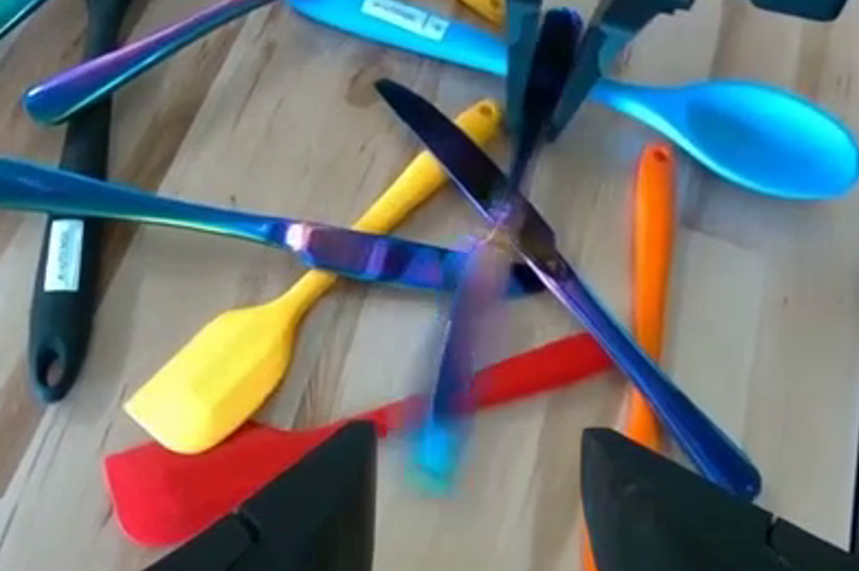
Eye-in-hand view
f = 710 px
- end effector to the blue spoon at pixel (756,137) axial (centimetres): 24.3
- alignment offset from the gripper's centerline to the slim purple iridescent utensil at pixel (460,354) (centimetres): right: 1.0, down: 4.9
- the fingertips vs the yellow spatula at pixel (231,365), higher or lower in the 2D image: lower
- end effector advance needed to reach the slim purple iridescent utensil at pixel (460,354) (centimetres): 17.1
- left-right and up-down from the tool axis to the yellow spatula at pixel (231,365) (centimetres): left: 7.9, down: 4.8
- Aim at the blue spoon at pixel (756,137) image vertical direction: up
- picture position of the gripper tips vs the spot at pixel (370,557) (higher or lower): higher
